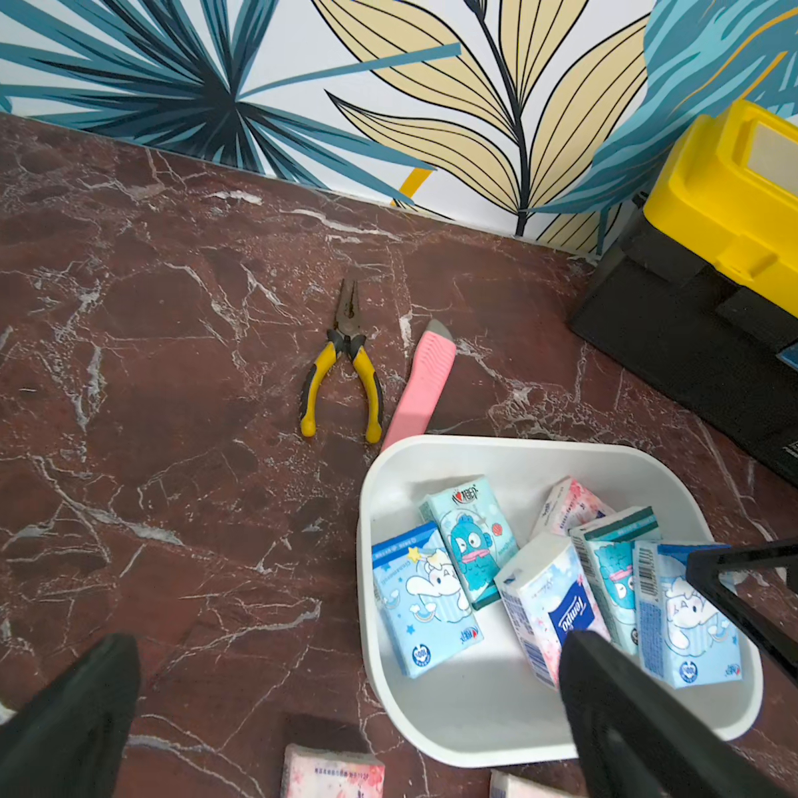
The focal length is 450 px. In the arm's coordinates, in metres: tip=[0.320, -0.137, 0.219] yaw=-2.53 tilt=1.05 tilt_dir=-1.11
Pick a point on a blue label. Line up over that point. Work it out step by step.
Blue label: at (572, 616)
Spot straight below the gripper: (260, 680)
Gap right in the image ≈ 0.184 m
Gap up in the image ≈ 0.031 m
Image right, in the arm's axes = (cos(yaw), sin(yaw)) = (cos(-2.53), sin(-2.53)) = (-0.819, -0.574)
Image up, in the arm's axes = (-sin(yaw), cos(yaw)) = (0.574, -0.819)
Move = gap right × image right + gap up × image up = 0.184 × (-0.819, -0.574) + 0.031 × (0.574, -0.819) = (-0.133, -0.131) m
New position = tip + move = (0.320, -0.137) + (-0.133, -0.131) = (0.187, -0.268) m
Distance to move = √((-0.133)² + (-0.131)²) = 0.187 m
Lined up to begin with (within 0.02 m)? 0.187 ≥ 0.02, so no
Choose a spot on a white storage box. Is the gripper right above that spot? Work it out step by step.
White storage box: at (475, 713)
Spot straight below the gripper: (260, 680)
Gap right in the image ≈ 0.131 m
Gap up in the image ≈ -0.016 m
Image right, in the arm's axes = (cos(yaw), sin(yaw)) = (cos(-2.53), sin(-2.53)) = (-0.819, -0.574)
Image up, in the arm's axes = (-sin(yaw), cos(yaw)) = (0.574, -0.819)
Move = gap right × image right + gap up × image up = 0.131 × (-0.819, -0.574) + (-0.016) × (0.574, -0.819) = (-0.116, -0.062) m
New position = tip + move = (0.320, -0.137) + (-0.116, -0.062) = (0.204, -0.199) m
Distance to move = √((-0.116)² + (-0.062)²) = 0.132 m
Lined up (within 0.02 m)? 0.132 ≥ 0.02, so no
